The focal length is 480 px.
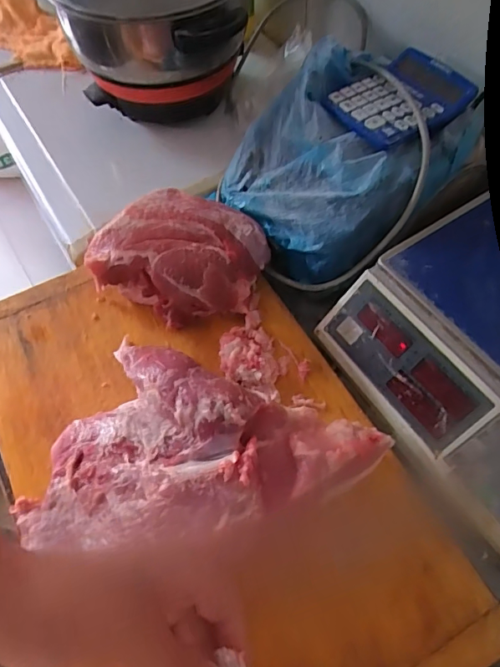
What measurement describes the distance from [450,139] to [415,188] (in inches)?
3.11

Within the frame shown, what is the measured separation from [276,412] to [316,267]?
197 mm

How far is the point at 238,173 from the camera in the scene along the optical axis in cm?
64.2

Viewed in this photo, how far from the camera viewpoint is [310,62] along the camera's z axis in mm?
590

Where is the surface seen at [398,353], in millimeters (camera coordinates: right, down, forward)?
(162, 21, 519)

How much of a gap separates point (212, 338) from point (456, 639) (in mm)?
369

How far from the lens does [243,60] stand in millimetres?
850

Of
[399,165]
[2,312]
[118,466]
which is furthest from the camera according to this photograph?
[2,312]

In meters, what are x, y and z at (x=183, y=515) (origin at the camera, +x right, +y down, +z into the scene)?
(-0.053, 0.146, 0.382)

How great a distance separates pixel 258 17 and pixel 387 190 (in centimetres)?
55.5

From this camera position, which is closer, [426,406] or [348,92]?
[426,406]

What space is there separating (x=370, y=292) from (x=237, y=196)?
0.223m

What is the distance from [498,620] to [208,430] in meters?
0.293

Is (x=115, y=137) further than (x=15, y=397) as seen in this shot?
Yes

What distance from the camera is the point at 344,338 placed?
1.845 ft

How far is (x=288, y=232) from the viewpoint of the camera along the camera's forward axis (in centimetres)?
58.3

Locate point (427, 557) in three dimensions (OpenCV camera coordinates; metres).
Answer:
(0.162, 0.204, 0.433)

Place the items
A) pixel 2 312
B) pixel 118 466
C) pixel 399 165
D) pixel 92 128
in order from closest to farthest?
pixel 118 466 < pixel 399 165 < pixel 2 312 < pixel 92 128

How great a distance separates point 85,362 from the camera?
0.550m

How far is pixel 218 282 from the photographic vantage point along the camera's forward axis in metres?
0.540

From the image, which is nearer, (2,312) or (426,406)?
(426,406)

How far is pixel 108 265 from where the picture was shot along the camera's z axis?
0.550 meters

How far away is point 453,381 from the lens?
0.481 metres
